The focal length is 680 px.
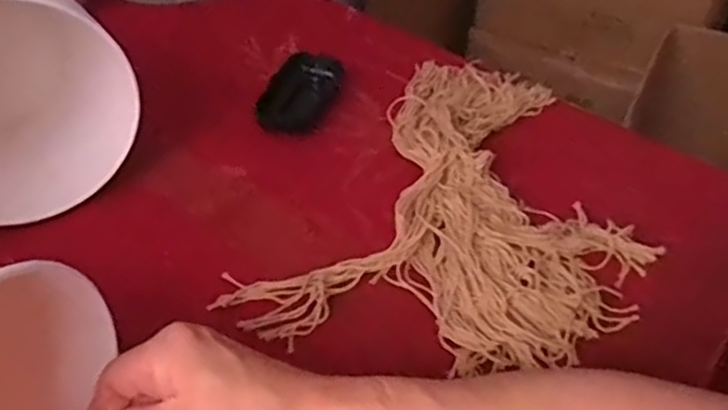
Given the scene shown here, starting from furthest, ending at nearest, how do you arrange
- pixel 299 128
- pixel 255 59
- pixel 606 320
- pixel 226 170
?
pixel 255 59 → pixel 299 128 → pixel 226 170 → pixel 606 320

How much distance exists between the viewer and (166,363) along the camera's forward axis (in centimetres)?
32.8

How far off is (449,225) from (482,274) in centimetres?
5.1

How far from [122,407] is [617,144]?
18.70 inches

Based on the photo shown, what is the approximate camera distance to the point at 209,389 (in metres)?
0.316

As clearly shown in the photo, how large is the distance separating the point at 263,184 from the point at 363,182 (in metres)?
0.082

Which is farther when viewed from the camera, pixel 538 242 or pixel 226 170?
pixel 226 170

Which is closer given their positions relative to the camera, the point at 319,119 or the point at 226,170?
the point at 226,170

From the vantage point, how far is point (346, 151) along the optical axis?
597 millimetres

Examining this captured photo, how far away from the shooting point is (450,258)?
18.82 inches

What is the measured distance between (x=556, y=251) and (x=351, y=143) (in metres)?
0.208

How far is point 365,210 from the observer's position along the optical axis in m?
0.540

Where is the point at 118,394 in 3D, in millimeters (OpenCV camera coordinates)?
(-124, 96, 343)

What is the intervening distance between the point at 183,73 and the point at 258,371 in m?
0.411

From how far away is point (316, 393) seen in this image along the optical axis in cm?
32.6

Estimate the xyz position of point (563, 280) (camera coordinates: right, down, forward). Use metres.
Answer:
(0.140, 0.053, 0.474)

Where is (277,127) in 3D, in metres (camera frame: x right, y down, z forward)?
(-0.078, -0.071, 0.614)

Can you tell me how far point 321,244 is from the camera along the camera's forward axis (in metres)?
0.515

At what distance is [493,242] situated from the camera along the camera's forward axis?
1.577ft

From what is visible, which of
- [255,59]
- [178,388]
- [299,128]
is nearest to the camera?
[178,388]

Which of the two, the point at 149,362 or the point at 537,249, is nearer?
the point at 149,362

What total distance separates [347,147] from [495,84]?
0.517 ft

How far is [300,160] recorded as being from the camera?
23.00 inches
